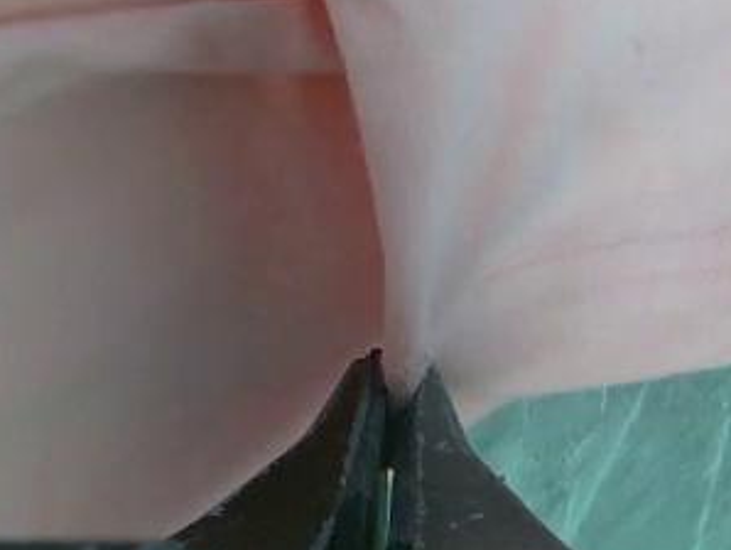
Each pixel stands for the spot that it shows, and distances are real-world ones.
line length point [202, 344] to point [631, 538]:
5.6 inches.
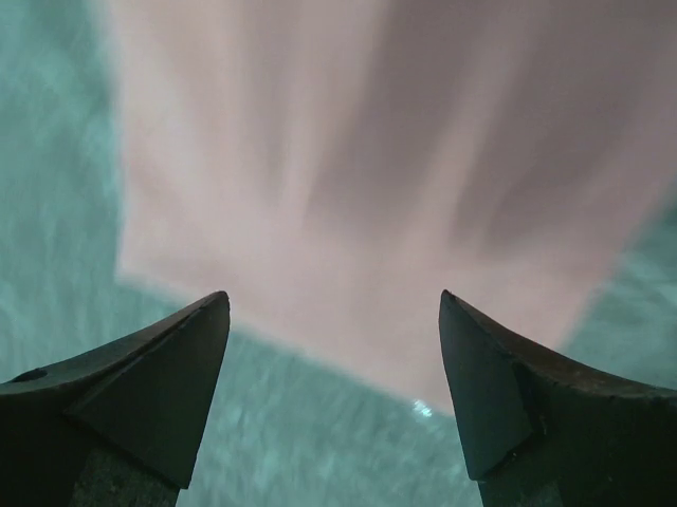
line length point [442, 202] to point [235, 405]:
8.6 inches.
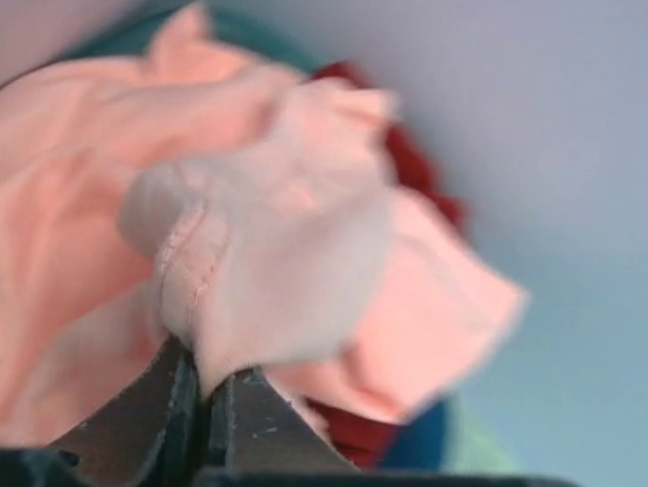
line length point [2, 35] to point [477, 73]:
9.0 inches.
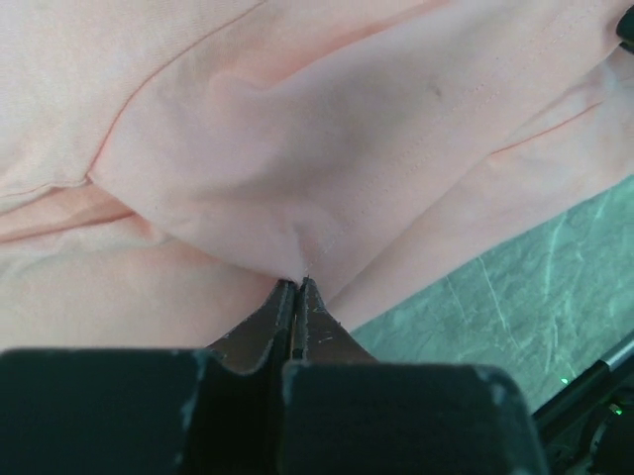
line length point [109, 242] to point [132, 144]:
1.4 inches.
